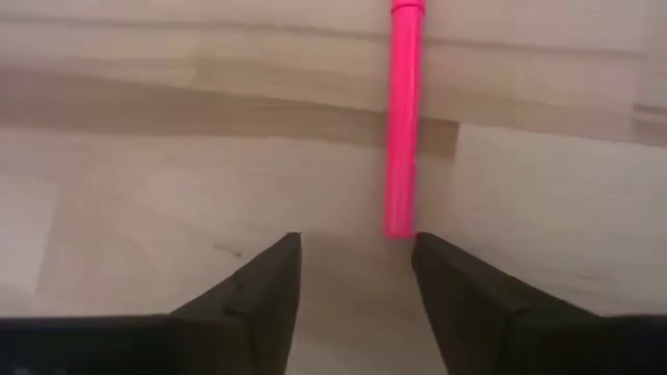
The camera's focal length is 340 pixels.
Query: How far off is the pink marker from whoever took this picture?
Result: 10.6 centimeters.
Query: How far apart sideways are the gripper tips and the pink marker, and in what direction?
Result: Right: 1.2 centimeters.
Query: How big a vertical shift, in the end effector's frame, aims the gripper at the pink marker?
Result: Up: 4.1 centimeters.
